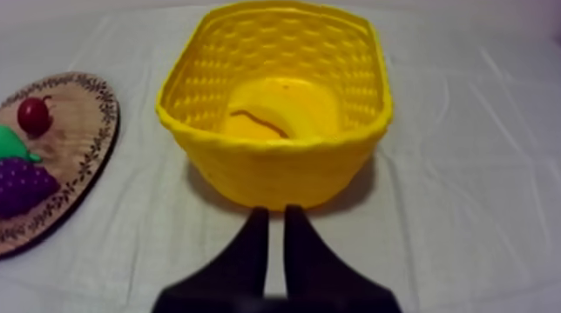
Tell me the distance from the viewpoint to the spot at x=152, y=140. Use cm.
35.9 centimeters.
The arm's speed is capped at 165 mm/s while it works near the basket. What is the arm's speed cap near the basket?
The arm's speed is capped at 165 mm/s.
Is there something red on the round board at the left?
Yes, there is.
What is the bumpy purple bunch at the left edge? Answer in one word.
Grapes
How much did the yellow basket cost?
Can't tell from a photo.
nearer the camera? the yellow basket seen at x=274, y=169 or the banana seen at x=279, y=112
The yellow basket.
